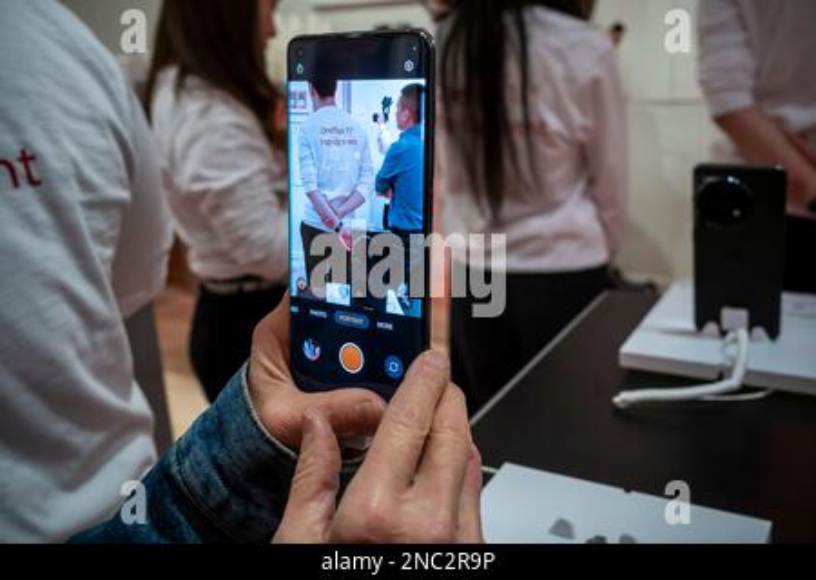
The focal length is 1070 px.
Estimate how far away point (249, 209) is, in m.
0.983
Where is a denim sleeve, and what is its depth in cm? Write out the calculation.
Location: (214, 481)
Edge pixels: (80, 542), (272, 437)
Apparent size = √((272 − 80)² + (542 − 437)²) = 219 px
True size ≈ 11.9 cm
Distance from the camera = focal length × true size ÷ apparent size = 1070 × 11.9 ÷ 219 = 58.1 cm
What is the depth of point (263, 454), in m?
0.571
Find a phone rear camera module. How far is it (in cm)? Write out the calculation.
Location: (726, 203)
Edge pixels: (699, 202), (753, 205)
Apparent size = √((753 − 699)² + (205 − 202)²) = 54 px
True size ≈ 4.2 cm
Distance from the camera = focal length × true size ÷ apparent size = 1070 × 4.2 ÷ 54 = 83.2 cm
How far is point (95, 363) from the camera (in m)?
0.640
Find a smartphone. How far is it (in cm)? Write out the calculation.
Location: (359, 207)
Edge pixels: (356, 385), (363, 33)
Apparent size = √((363 − 356)² + (385 − 33)²) = 352 px
True size ≈ 17.7 cm
Distance from the camera = focal length × true size ÷ apparent size = 1070 × 17.7 ÷ 352 = 53.8 cm
